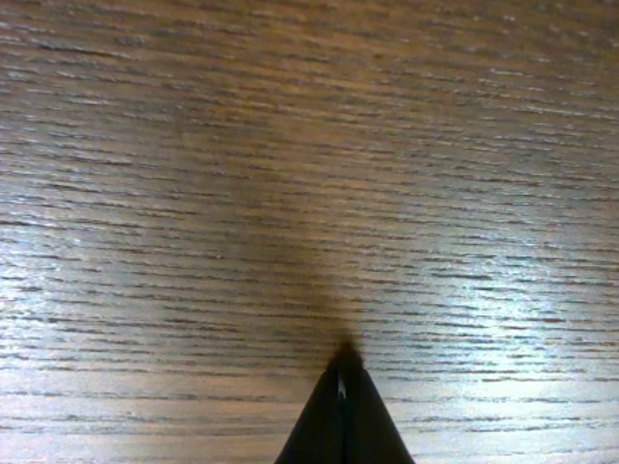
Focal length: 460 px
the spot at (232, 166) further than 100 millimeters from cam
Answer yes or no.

No

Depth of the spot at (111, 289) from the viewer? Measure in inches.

3.3 inches

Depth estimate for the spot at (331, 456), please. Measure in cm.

6.2 centimeters

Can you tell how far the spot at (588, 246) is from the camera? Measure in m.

0.080 meters

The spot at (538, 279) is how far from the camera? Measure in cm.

8.4 centimeters

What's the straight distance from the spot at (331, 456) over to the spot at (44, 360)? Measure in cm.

6.2 centimeters

